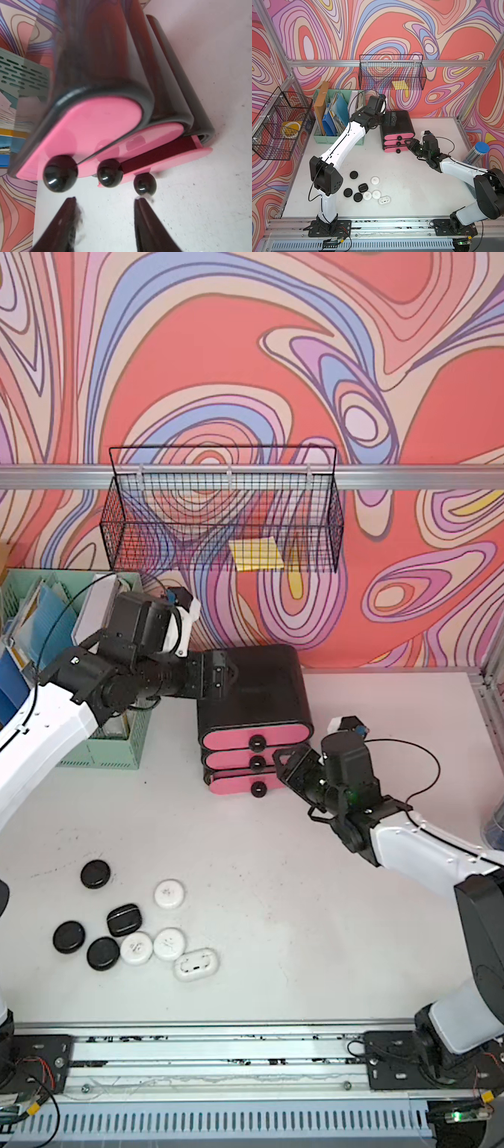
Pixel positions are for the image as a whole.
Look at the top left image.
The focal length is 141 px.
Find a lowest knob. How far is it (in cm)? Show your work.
Location: (144, 183)
Opposite edges: (133, 184), (156, 184)
Size in pixels = 156 - 133 = 23 px
True size ≈ 2.9 cm
Distance = focal length · true size / size in pixels = 141 · 2.9 / 23 = 17.8 cm
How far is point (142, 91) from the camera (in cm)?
7.6
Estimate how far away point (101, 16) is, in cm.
8.4
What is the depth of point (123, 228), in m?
0.251
